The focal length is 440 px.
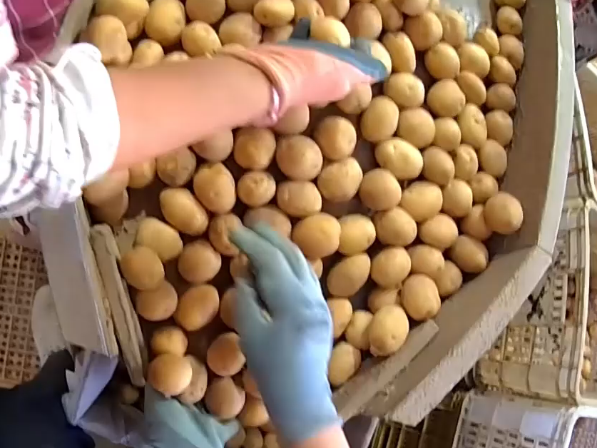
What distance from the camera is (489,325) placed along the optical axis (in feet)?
1.474

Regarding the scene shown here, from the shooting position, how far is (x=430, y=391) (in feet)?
1.397

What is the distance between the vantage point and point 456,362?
0.436 meters

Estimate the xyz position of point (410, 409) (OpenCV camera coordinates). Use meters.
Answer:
(0.125, 0.180, 0.418)

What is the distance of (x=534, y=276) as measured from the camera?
1.542 ft

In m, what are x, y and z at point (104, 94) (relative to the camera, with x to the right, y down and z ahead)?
(-0.098, -0.073, 0.214)

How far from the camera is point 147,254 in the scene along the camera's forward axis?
39.2 cm

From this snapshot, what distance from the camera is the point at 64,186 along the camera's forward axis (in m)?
0.206

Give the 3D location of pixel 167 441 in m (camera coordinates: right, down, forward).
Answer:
(-0.115, 0.201, 0.360)

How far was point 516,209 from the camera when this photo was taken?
1.580ft

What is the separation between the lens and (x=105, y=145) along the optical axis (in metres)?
0.219

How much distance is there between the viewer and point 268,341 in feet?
1.111

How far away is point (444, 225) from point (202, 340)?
31.5 cm
